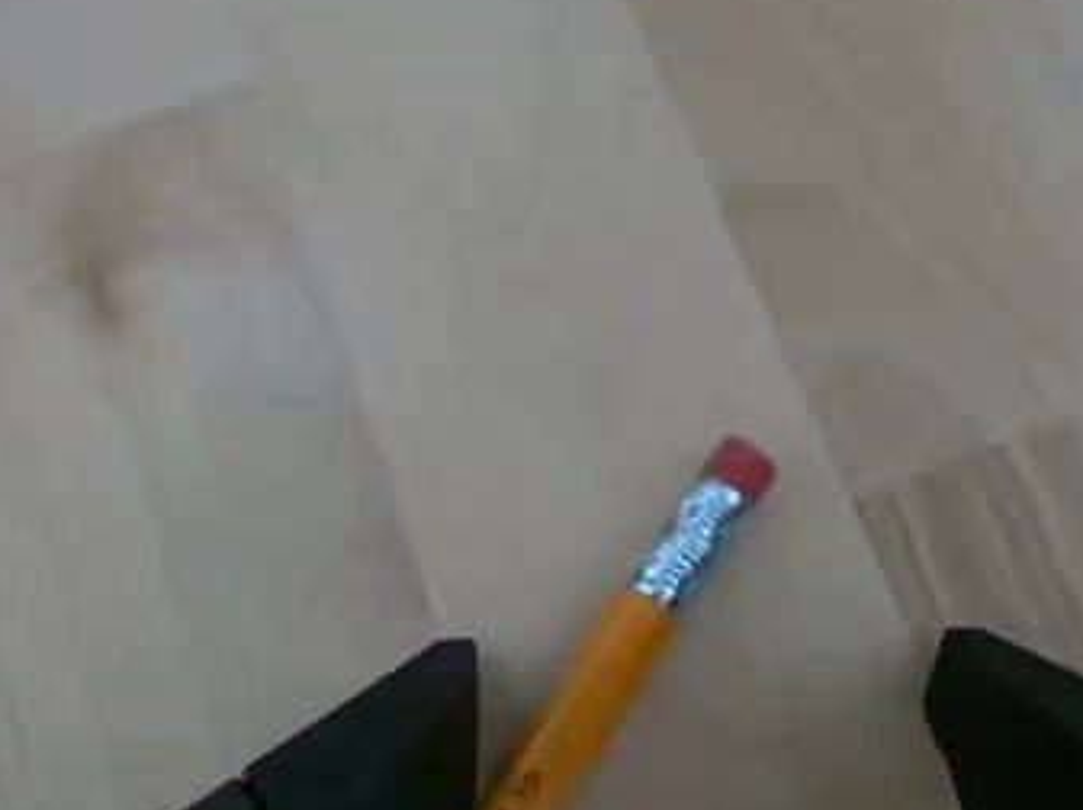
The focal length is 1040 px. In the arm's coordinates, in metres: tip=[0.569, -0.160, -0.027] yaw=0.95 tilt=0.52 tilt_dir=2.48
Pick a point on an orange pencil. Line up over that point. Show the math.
Orange pencil: pixel (605, 657)
Where the gripper would land: (705, 671)
Gap right in the picture ≈ -0.011 m
Gap up in the picture ≈ 0.000 m
Picture right, in the arm's axes = (cos(yaw), sin(yaw)) = (cos(0.95), sin(0.95)) = (0.582, 0.813)
Picture up, in the arm's axes = (-sin(yaw), cos(yaw)) = (-0.813, 0.582)
Move = gap right · picture right + gap up · picture up = -0.011 · (0.582, 0.813) + 0.000 · (-0.813, 0.582) = (-0.006, -0.009) m
Target = tip + move = (0.569, -0.160) + (-0.006, -0.009) = (0.563, -0.169) m
Length of the move = √((-0.006)² + (-0.009)²) = 0.011 m
Lined up before moving (within 0.02 m)? 0.011 < 0.02, so yes
